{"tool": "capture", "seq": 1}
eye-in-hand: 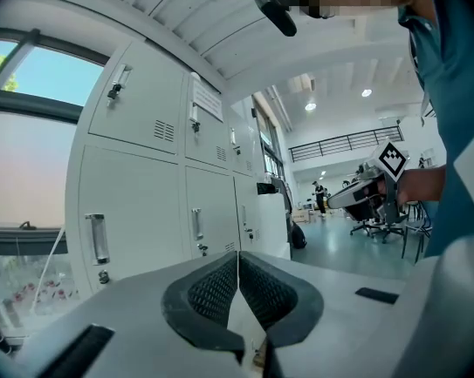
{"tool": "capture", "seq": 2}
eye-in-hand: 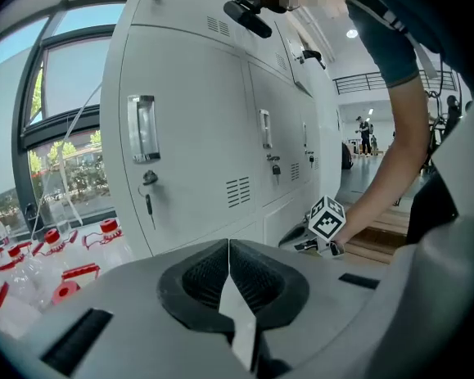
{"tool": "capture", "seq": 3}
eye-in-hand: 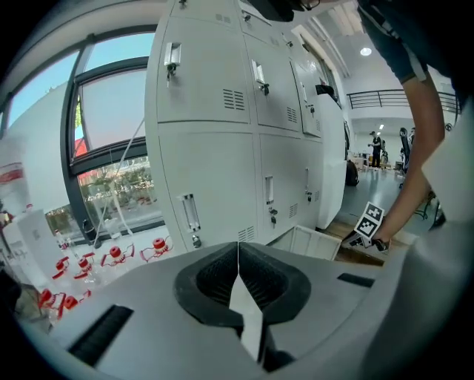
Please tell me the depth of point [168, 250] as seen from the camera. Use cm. 59.6
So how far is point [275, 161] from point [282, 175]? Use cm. 7.9
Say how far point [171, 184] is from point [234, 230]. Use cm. 25.6
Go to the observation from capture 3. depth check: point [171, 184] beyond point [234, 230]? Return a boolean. false
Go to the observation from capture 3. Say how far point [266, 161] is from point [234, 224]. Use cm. 25.6
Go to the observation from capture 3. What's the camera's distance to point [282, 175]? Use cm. 47.8
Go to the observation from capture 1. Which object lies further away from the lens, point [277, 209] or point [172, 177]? point [277, 209]
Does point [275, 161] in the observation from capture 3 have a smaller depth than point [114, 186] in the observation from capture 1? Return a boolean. false
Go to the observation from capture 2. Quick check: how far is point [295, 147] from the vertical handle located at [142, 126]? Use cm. 50.1
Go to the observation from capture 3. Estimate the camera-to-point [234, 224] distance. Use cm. 37.6
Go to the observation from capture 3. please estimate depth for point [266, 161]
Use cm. 41.4
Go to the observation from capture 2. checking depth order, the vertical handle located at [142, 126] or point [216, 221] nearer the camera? vertical handle located at [142, 126]
